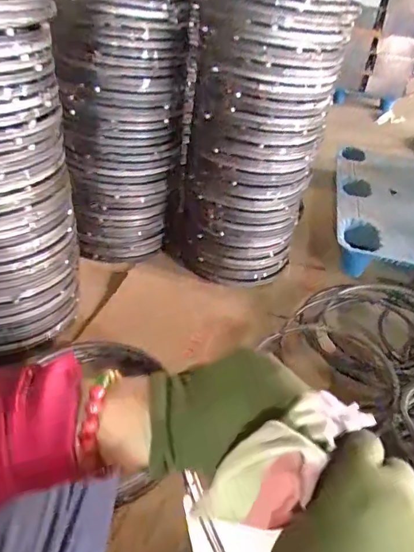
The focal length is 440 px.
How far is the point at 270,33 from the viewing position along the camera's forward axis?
1025mm

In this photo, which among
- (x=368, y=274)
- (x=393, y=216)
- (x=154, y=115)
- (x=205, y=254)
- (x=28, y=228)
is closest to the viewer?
(x=28, y=228)

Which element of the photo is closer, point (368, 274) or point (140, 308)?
point (140, 308)

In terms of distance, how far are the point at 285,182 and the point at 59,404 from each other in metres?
1.157

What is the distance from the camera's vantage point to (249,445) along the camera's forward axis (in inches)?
9.19

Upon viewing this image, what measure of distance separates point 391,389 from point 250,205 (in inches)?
25.80

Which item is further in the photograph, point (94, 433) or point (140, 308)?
point (140, 308)

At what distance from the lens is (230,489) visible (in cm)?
24.0

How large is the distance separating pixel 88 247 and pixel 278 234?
0.662 meters

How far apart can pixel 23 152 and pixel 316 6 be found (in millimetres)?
843

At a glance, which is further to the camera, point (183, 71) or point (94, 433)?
point (183, 71)

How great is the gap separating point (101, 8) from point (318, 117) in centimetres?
69.5

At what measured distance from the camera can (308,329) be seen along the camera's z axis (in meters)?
1.310

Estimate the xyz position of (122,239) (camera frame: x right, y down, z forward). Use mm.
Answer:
(-296, -132, 1574)

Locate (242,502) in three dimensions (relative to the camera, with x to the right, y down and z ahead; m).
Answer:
(0.019, 0.119, 0.239)

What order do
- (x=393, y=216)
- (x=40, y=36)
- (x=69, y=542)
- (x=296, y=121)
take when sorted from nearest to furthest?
1. (x=69, y=542)
2. (x=40, y=36)
3. (x=296, y=121)
4. (x=393, y=216)

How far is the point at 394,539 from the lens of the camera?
0.179 m

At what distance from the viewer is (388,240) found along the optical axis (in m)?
1.944

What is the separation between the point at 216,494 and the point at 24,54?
90.6 cm

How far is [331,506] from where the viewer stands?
203 mm

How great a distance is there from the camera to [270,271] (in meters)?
1.548

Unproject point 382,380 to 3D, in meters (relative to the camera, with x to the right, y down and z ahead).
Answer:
(0.460, 0.273, 1.161)

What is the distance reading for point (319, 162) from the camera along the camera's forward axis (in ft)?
7.812
